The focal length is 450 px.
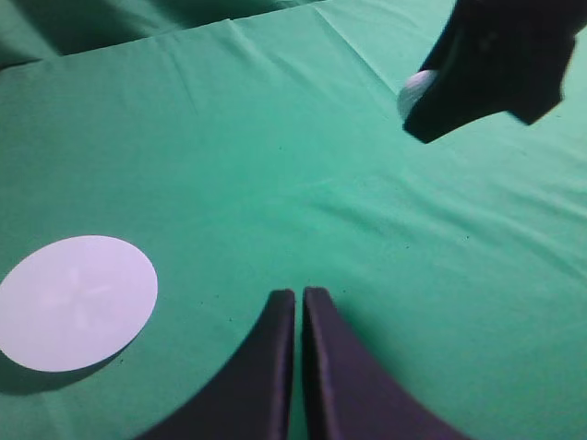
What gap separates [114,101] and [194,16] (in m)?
0.220

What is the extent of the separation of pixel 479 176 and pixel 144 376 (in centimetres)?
33.9

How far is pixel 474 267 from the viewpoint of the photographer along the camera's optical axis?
0.370 m

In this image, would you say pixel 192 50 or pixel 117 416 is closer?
pixel 117 416

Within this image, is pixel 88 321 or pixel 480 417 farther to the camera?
pixel 88 321

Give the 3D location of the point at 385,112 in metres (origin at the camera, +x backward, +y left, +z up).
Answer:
(-0.511, -0.104, 0.122)

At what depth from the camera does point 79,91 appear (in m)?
0.562

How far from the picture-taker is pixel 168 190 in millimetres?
443

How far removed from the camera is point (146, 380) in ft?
1.053

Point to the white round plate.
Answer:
(76, 301)

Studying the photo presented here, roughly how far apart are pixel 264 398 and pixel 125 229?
372 mm

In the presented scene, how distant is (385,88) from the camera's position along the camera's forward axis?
54.3 centimetres

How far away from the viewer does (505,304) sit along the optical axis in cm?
34.7

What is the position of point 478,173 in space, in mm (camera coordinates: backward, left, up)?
(-438, -178, 45)

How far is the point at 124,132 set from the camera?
0.506 m

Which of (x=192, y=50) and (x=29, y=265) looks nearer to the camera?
(x=29, y=265)

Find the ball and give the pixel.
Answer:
[417, 90]

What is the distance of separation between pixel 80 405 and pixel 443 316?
0.856ft

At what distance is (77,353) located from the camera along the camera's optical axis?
32.8 centimetres
